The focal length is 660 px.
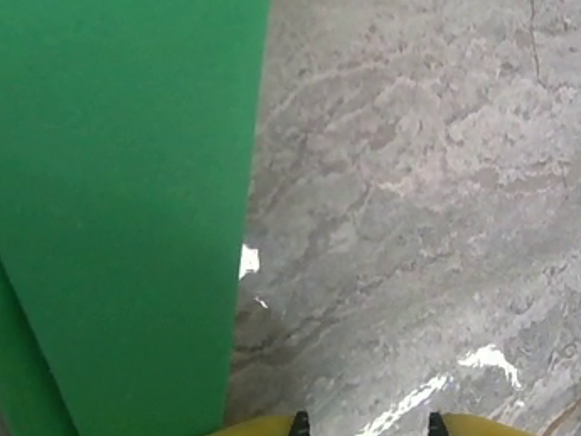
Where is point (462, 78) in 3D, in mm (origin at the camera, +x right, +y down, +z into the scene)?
(29, -23, 107)

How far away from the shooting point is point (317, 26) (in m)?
0.088

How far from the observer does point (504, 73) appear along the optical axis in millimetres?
114

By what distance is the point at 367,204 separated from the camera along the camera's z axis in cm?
10.0

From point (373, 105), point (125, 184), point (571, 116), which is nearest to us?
point (125, 184)

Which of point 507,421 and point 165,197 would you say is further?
point 507,421

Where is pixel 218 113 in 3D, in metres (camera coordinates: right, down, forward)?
(-0.009, -0.013, 0.080)

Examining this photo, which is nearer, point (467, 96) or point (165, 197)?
point (165, 197)

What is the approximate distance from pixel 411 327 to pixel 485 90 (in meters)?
0.043

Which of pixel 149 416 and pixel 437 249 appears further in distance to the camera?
pixel 437 249

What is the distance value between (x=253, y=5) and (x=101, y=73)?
21 millimetres

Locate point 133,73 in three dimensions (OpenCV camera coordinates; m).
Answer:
(-0.017, -0.016, 0.073)

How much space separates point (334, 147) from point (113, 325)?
1.51 inches

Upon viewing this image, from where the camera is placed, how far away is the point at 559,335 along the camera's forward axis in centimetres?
14.3

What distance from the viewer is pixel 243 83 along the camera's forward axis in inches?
3.21

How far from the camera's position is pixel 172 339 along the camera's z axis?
8.1 centimetres

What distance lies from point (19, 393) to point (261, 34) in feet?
0.161

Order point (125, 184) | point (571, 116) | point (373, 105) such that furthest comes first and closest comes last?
1. point (571, 116)
2. point (373, 105)
3. point (125, 184)

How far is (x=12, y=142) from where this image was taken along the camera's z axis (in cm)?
6.7

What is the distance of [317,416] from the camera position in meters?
0.103

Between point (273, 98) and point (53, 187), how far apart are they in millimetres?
30

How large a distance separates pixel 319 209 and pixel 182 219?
0.022 m

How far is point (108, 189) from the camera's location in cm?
7.4
